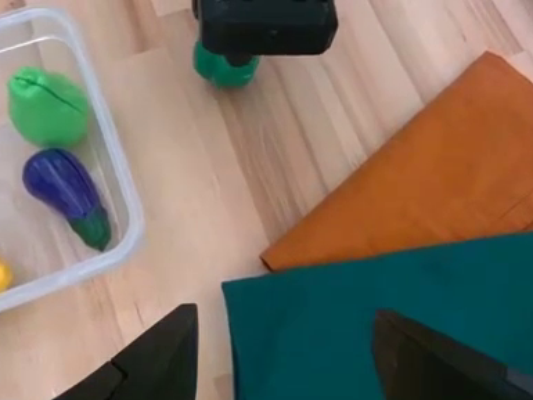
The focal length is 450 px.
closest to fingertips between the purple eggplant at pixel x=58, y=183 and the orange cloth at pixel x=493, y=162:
The purple eggplant
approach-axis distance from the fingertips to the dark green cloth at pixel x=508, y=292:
15.7 cm
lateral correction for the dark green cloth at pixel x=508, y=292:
Right
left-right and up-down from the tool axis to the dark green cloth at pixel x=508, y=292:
Right by 15.8 cm / down by 6.7 cm
